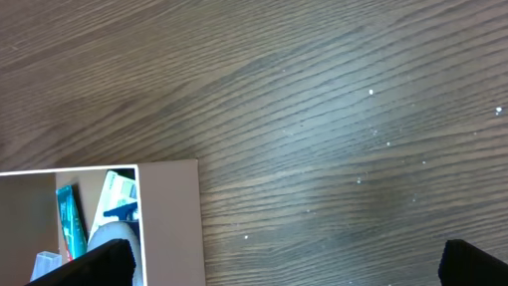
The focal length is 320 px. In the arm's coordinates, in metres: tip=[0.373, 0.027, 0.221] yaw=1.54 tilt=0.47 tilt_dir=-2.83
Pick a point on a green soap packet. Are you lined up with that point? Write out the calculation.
Green soap packet: at (69, 214)
Going straight down, the gripper lands at: (321, 179)
Offset right in the image: about -0.278 m
Offset up in the image: about -0.046 m
Image right, in the arm's axes = (cos(yaw), sin(yaw)) = (cos(1.54), sin(1.54)) = (0.031, 1.000)
Image up, in the arm's axes = (-sin(yaw), cos(yaw)) = (-1.000, 0.031)
Move = offset right * image right + offset up * image up = -0.278 * (0.031, 1.000) + (-0.046) * (-1.000, 0.031) = (0.037, -0.279) m
New position = tip + move = (0.373, 0.027) + (0.037, -0.279) = (0.410, -0.252) m
Distance to move = sqrt(0.037^2 + (-0.279)^2) = 0.281 m
Lined up (within 0.02 m)? 0.281 >= 0.02, so no
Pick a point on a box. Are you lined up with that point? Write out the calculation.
Box: at (13, 230)
Going straight down, the gripper lands at: (321, 179)
Offset right in the image: about -0.335 m
Offset up in the image: about -0.063 m
Image right, in the arm's axes = (cos(yaw), sin(yaw)) = (cos(1.54), sin(1.54)) = (0.031, 1.000)
Image up, in the arm's axes = (-sin(yaw), cos(yaw)) = (-1.000, 0.031)
Move = offset right * image right + offset up * image up = -0.335 * (0.031, 1.000) + (-0.063) * (-1.000, 0.031) = (0.053, -0.337) m
New position = tip + move = (0.373, 0.027) + (0.053, -0.337) = (0.426, -0.310) m
Distance to move = sqrt(0.053^2 + (-0.337)^2) = 0.341 m
Lined up (within 0.02 m)? 0.341 >= 0.02, so no
